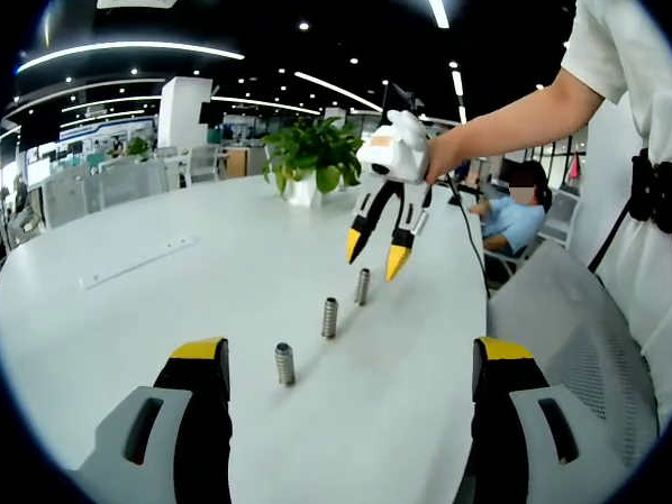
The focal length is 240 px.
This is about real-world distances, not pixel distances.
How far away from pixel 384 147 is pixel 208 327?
0.993 feet

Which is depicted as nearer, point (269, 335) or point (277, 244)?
point (269, 335)

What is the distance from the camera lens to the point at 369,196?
312 millimetres

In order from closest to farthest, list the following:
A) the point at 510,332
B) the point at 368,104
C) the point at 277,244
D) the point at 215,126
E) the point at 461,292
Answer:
the point at 510,332, the point at 461,292, the point at 277,244, the point at 215,126, the point at 368,104

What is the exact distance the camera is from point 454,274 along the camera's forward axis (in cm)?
45.0

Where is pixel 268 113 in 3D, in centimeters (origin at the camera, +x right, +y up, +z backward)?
(-191.0, 376.1, -556.9)

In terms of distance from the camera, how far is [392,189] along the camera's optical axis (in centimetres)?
30.6

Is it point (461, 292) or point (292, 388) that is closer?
point (292, 388)

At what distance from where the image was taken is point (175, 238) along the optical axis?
1.533 ft

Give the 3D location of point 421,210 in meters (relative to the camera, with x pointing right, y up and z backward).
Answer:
(0.106, 0.051, -0.278)

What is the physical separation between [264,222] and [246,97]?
6.698 meters

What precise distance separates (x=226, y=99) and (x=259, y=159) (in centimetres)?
311.1

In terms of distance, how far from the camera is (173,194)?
0.799 meters

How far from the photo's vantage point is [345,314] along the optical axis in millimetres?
324

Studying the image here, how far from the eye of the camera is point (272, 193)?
893 mm

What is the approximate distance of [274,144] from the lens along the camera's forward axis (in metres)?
0.744

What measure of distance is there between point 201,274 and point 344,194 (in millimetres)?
721

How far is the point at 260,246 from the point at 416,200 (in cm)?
33.6

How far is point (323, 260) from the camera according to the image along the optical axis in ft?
1.502

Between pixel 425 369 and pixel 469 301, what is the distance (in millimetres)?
189

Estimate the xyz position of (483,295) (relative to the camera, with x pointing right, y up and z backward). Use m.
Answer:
(0.279, -0.087, -0.385)

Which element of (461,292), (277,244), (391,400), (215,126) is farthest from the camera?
(215,126)

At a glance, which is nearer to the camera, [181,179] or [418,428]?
[418,428]
